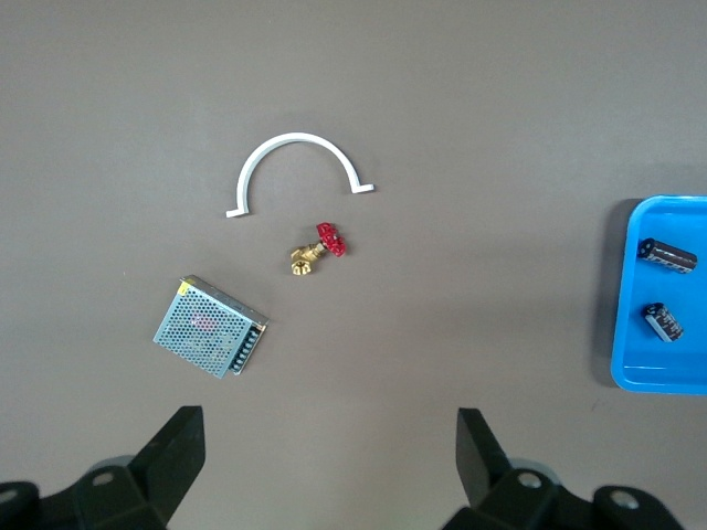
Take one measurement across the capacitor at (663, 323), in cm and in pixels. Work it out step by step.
Actual span ≈ 5.6 cm
Edge pixels: (648, 305), (676, 339)
Span in pixels = √((676 − 648)² + (339 − 305)²) = 44 px
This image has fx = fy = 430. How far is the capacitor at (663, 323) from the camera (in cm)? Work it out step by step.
Distance = focal length × actual span / span in pixels = 430 × 5.6 / 44 = 54.7 cm
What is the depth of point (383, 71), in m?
0.558
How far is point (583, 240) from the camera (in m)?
0.579
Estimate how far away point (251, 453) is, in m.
0.651
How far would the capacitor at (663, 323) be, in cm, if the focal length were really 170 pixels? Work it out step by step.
Distance = focal length × actual span / span in pixels = 170 × 5.6 / 44 = 21.6 cm
